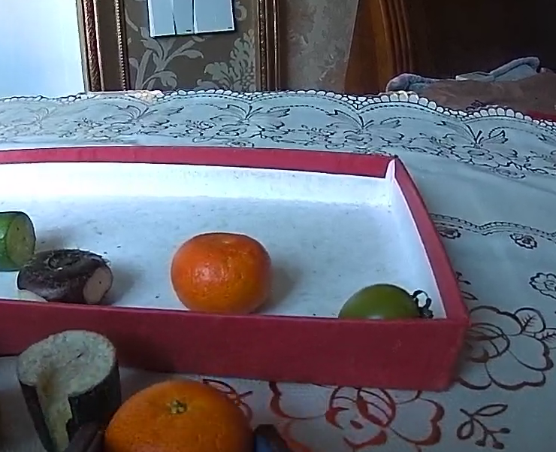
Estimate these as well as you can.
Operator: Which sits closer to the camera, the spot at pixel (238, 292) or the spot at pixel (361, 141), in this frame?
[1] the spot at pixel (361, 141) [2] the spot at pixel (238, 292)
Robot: [2]
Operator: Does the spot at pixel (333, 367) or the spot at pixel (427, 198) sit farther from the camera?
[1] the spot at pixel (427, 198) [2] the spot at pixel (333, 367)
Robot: [1]
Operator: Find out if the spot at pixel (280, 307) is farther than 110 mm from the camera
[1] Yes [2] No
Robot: [1]
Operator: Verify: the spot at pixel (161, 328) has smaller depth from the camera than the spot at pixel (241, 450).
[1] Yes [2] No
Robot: [2]
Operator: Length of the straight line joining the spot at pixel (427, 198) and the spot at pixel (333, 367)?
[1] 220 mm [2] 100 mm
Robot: [1]
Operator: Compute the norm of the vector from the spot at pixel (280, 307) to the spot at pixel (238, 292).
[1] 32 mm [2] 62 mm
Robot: [1]
